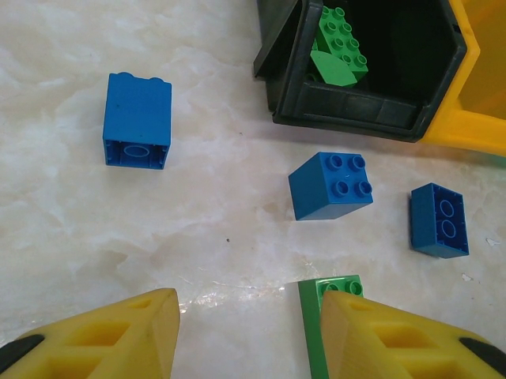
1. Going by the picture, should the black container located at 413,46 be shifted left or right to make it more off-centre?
Right.
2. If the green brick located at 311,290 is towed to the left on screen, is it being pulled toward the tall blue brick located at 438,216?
No.
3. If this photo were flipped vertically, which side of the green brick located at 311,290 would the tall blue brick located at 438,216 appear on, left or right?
Right.
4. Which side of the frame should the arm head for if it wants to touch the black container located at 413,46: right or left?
Right.
